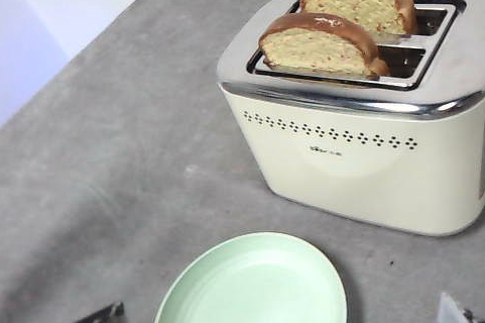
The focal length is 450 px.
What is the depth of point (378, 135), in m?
0.364
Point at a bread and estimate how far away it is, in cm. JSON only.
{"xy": [304, 41], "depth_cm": 36.7}
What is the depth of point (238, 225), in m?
0.550
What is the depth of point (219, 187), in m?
0.597
